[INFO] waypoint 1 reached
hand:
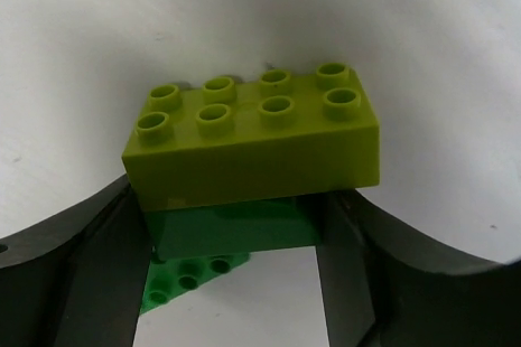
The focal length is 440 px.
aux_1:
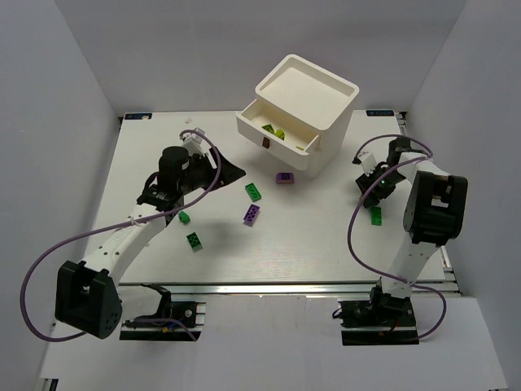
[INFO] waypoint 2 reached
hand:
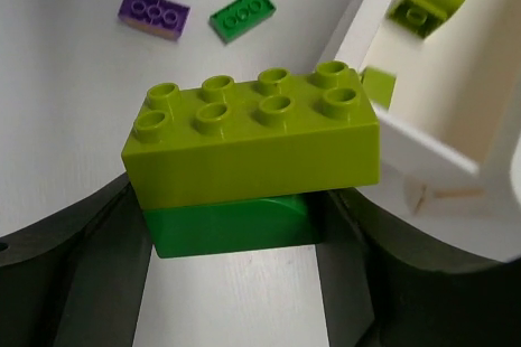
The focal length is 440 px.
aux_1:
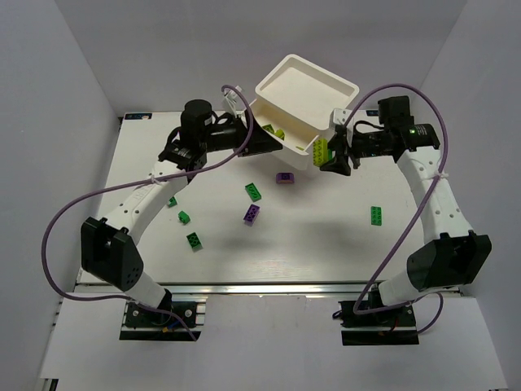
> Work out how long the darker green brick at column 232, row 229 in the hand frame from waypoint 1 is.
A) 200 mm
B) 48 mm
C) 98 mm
B) 48 mm
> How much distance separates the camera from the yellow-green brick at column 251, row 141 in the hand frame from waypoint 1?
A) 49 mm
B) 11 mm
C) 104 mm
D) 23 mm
C) 104 mm
